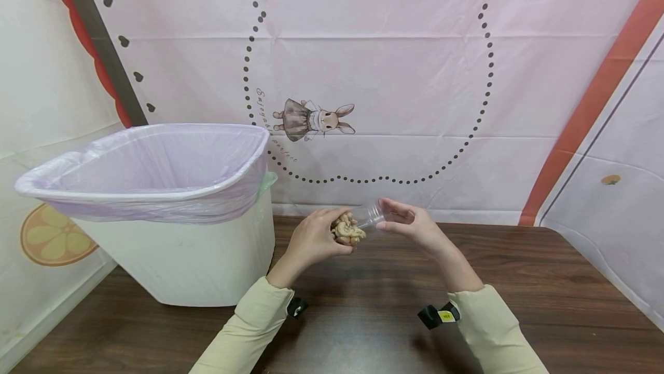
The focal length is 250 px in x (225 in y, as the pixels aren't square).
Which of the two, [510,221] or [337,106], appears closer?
[337,106]

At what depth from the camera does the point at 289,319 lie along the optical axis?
41.4cm

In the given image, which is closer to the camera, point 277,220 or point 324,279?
point 324,279

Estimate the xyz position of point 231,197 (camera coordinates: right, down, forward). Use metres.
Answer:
(-0.126, 0.015, 0.293)

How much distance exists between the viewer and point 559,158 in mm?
536

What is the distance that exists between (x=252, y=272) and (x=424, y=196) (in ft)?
1.387

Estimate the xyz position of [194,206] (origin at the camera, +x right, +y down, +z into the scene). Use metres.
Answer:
(-0.156, 0.024, 0.268)

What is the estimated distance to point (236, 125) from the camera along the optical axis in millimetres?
428

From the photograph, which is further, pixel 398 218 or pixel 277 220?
pixel 277 220

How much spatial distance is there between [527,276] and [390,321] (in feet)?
0.986

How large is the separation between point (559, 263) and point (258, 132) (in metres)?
0.668

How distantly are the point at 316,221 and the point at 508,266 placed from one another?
0.423 m

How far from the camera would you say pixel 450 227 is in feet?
2.011

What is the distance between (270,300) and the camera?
1.028 ft

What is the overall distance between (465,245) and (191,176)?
1.925 feet

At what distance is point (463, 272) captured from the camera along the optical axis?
0.327 m

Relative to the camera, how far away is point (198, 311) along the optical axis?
42.8 cm

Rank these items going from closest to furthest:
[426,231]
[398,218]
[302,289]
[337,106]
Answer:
[426,231] → [398,218] → [302,289] → [337,106]

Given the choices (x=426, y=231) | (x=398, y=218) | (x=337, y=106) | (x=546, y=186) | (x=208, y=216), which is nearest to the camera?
(x=208, y=216)

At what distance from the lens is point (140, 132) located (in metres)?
0.423

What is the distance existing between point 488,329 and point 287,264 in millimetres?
260

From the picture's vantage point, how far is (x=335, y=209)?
41.2cm

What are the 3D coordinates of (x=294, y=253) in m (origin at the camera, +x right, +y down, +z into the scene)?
(-0.061, 0.107, 0.351)
